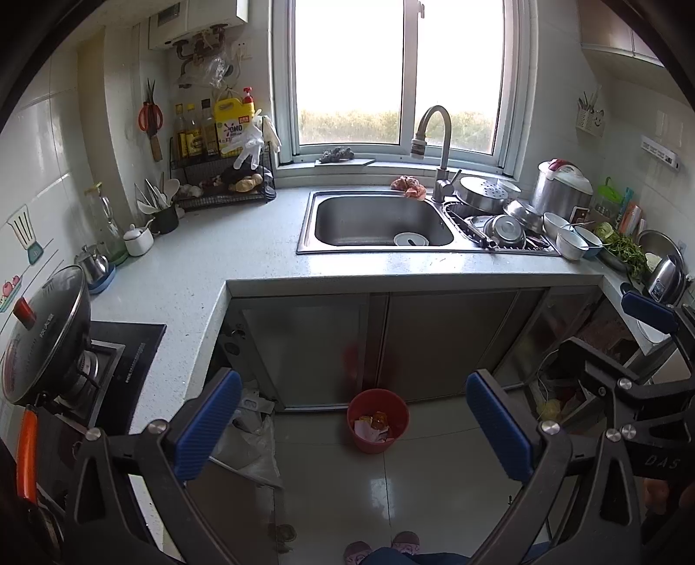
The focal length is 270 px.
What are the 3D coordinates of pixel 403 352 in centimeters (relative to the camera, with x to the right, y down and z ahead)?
(15.5, 18.7, 76.0)

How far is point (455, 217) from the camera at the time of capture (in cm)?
75.4

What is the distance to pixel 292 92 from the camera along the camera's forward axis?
0.75m

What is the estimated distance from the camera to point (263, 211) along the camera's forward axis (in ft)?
2.54

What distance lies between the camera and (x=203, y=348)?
1.310 ft

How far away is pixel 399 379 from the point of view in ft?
2.88

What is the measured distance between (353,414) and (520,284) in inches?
27.82

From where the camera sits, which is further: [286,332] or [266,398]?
[266,398]

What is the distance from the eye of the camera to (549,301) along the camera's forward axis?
0.64 metres

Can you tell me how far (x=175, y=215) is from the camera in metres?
0.71

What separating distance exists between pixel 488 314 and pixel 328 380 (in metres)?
0.55

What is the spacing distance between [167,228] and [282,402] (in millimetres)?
769

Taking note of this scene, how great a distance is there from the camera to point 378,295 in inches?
23.39

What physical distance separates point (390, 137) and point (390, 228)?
39.8cm

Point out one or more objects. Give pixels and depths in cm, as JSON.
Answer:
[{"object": "steel sink", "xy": [375, 219], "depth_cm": 93.3}, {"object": "hob", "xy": [136, 355], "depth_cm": 34.9}, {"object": "plastic bag", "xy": [249, 447], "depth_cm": 76.5}, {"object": "crumpled pinkish wad", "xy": [408, 185], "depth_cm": 86.8}, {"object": "L-shaped counter", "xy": [182, 278], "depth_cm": 52.5}, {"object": "red waste bin", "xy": [378, 420], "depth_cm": 93.2}]

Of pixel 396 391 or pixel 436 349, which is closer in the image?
pixel 436 349

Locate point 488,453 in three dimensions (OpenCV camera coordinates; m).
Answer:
(0.588, 0.704, 0.859)

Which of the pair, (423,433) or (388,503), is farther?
(423,433)
